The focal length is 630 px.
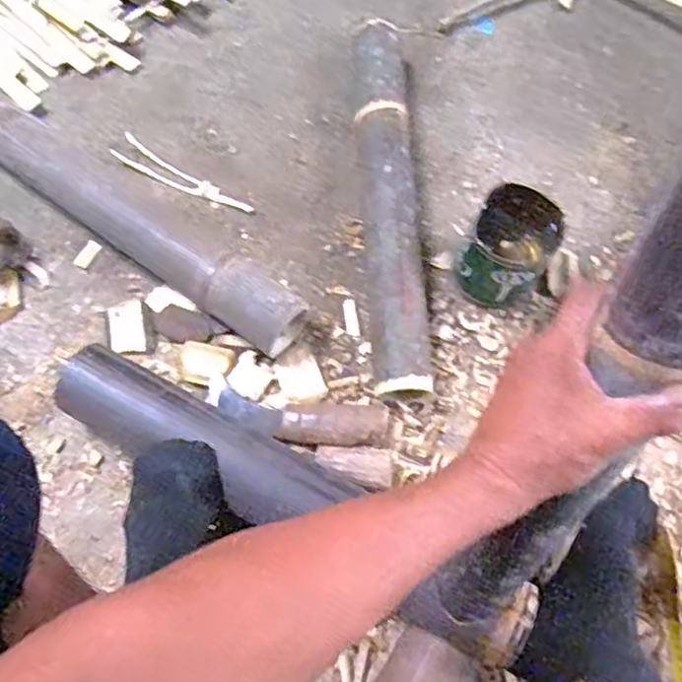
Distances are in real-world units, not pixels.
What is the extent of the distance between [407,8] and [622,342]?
0.725 m

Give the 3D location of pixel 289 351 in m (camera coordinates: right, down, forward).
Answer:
(-0.059, 0.012, 0.726)

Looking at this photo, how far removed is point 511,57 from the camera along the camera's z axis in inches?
34.63

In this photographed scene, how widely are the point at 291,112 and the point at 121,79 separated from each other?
0.228 m

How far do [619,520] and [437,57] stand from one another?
2.095 feet

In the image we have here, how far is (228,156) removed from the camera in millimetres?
811

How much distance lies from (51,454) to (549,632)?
54.5cm

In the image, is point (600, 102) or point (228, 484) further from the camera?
point (600, 102)

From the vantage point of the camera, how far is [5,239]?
0.723 m

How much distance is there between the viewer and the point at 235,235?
0.777 m

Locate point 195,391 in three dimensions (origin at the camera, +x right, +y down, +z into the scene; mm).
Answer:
(-164, 57, 715)

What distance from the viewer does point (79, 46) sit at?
826 millimetres

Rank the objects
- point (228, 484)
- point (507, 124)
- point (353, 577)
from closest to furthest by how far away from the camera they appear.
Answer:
point (353, 577) → point (228, 484) → point (507, 124)

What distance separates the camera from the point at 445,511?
0.343 meters

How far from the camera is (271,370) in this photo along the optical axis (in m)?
0.715

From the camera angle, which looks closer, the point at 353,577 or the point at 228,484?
the point at 353,577

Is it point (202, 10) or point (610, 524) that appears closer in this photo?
point (610, 524)

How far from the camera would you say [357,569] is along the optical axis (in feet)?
1.038

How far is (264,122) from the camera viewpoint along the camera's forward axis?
82.5 cm

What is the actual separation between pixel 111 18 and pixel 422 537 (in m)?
0.796

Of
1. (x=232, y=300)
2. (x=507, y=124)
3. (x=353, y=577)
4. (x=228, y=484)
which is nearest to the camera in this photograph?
(x=353, y=577)

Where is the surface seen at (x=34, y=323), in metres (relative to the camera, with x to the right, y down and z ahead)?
(-0.355, -0.020, 0.734)

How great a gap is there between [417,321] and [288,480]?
21.5 centimetres
